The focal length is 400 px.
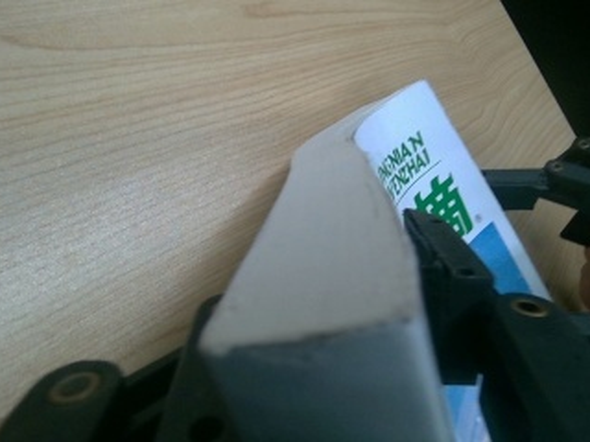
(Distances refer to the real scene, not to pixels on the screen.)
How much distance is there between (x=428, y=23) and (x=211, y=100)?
0.596 feet

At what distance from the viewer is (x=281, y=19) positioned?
0.184m

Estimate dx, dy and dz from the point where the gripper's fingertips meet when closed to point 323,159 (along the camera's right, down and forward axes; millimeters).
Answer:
(-5, -29, 25)

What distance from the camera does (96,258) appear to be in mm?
116

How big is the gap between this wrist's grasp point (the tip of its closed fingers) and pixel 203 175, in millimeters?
59

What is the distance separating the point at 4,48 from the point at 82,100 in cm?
2.3

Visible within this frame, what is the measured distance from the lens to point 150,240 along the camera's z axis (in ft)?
0.409

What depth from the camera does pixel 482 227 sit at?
179 millimetres

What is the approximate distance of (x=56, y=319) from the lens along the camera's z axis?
106 millimetres

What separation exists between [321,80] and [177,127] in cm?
7.8

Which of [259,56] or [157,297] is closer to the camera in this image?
[157,297]

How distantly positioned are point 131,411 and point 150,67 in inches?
4.59

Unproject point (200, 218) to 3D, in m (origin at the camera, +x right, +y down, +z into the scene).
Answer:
(-0.032, -0.001, 0.135)

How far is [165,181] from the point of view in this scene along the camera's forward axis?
13.3 centimetres

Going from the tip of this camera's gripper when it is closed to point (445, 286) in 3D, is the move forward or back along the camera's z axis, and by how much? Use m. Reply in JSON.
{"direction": "back", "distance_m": 0.035}

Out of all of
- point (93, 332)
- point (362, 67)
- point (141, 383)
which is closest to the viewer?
point (141, 383)

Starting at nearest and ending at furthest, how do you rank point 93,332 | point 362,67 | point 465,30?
point 93,332 → point 362,67 → point 465,30

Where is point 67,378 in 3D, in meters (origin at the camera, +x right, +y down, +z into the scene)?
(-0.035, 0.024, 0.063)

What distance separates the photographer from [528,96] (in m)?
0.314

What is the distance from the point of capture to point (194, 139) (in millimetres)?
143

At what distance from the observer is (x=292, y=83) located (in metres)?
0.176

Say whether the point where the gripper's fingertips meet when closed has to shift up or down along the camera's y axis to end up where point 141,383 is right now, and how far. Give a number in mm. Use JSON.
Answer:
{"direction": "down", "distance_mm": 20}

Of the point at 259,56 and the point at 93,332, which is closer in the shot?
the point at 93,332

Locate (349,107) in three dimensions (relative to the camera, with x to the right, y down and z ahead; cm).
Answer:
(2.6, -5.5, 19.2)

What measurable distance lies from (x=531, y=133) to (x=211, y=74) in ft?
0.850

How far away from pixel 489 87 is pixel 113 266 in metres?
0.275

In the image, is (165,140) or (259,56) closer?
(165,140)
